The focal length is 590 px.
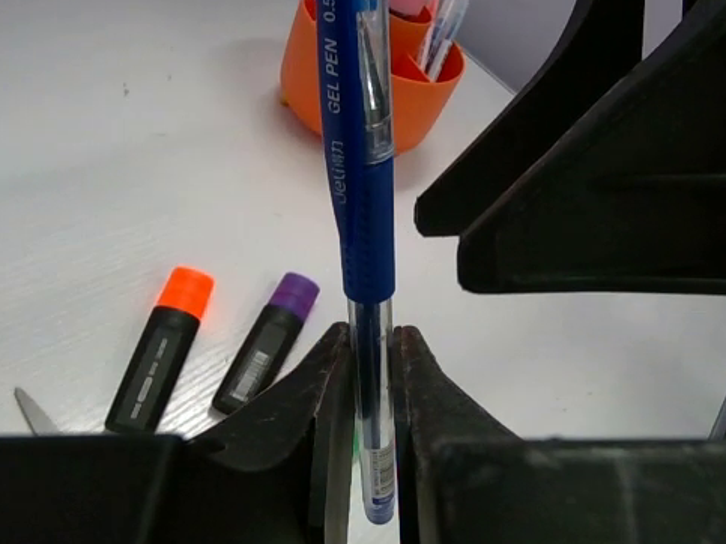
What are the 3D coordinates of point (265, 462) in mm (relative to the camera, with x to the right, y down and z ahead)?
(-11, 21, 65)

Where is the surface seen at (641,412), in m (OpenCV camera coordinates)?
(0.219, 0.111, 0.449)

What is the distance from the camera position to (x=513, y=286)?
0.123 meters

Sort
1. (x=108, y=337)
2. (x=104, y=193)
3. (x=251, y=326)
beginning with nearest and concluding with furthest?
(x=108, y=337)
(x=251, y=326)
(x=104, y=193)

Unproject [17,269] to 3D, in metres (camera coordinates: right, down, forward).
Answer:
(-0.192, -0.001, 0.337)

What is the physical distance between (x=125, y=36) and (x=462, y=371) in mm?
398

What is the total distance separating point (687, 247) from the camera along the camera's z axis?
0.119m

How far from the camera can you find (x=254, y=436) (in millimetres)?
79

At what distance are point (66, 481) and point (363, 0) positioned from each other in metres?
0.076

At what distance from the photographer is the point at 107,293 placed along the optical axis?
0.348m

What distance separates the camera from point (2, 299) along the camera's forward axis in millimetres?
322

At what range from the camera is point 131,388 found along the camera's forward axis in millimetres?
304

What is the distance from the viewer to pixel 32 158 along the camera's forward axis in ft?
1.285

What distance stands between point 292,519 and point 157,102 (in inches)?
18.22

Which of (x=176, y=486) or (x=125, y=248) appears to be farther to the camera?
(x=125, y=248)

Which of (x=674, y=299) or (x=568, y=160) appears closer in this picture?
(x=568, y=160)

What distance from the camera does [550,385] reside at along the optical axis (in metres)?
0.431

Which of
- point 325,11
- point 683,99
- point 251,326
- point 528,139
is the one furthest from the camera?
point 251,326

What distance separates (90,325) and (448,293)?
24.9cm

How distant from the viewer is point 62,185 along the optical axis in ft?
1.266

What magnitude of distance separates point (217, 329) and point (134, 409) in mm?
74

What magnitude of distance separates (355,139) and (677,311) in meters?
0.561
